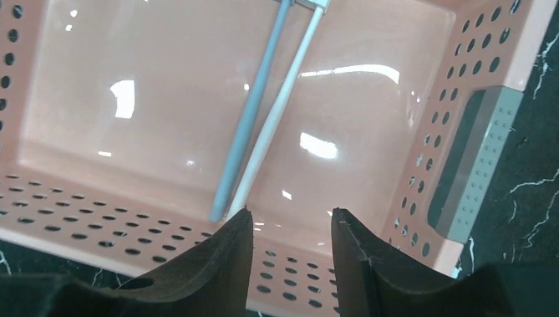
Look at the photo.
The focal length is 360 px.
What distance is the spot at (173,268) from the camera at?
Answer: About 8.5 cm.
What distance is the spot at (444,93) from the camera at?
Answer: About 22.5 cm.
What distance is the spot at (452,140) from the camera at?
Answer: About 20.0 cm.
